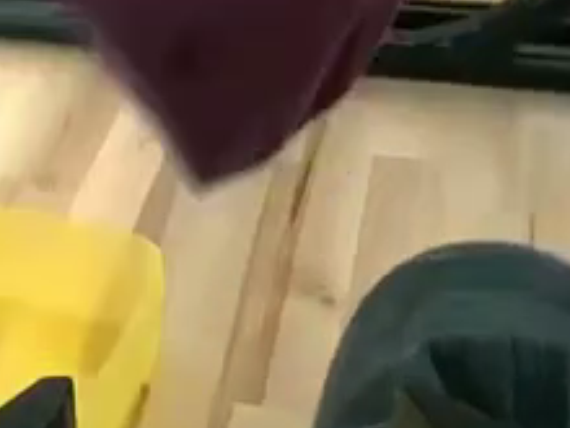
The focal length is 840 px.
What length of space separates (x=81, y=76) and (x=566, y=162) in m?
0.327

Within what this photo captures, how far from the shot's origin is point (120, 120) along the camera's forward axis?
1.839 feet

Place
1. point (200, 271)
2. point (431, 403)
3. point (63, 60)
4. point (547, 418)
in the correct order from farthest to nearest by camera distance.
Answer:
point (63, 60), point (200, 271), point (547, 418), point (431, 403)

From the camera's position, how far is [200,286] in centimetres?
45.9

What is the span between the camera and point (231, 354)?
0.428m

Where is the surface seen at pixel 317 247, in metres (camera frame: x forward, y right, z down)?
(0.483, 0.017, 0.020)

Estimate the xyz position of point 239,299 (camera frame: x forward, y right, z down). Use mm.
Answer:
(454, -26, 47)

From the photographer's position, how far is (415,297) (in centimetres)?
43.2

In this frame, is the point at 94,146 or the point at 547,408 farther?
the point at 94,146

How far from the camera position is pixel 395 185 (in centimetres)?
52.3

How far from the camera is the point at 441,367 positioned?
364 millimetres

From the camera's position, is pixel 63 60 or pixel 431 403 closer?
pixel 431 403

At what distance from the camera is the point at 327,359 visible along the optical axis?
0.428 m

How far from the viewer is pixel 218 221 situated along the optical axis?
0.494 meters

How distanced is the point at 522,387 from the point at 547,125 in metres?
0.255

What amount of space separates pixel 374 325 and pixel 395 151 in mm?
155

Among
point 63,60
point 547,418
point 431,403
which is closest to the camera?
point 431,403

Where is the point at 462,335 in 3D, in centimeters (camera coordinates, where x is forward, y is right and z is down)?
(38.5, 7.7, 5.5)

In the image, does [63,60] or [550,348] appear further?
[63,60]

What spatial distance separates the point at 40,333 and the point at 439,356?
20.5 cm

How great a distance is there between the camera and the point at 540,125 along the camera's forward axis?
1.863 feet

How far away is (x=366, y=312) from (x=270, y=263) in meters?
0.065

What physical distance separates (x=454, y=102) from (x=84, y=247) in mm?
284
